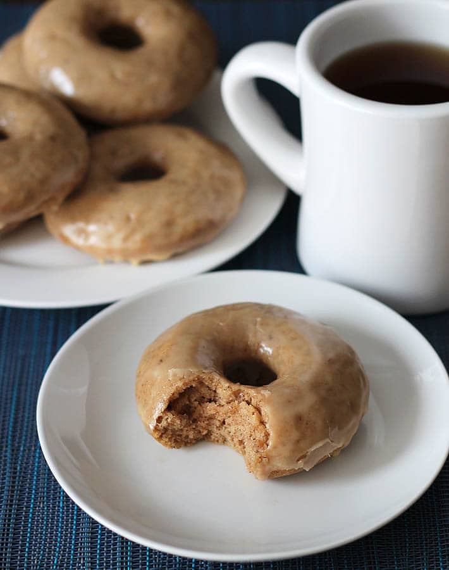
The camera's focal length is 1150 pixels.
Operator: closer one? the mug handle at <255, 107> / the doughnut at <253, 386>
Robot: the doughnut
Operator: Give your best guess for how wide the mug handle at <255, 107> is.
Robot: 30 millimetres
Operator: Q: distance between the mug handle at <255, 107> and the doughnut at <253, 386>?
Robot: 145 millimetres
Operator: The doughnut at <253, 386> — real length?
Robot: 81 millimetres
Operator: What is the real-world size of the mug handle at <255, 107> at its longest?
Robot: 64 millimetres
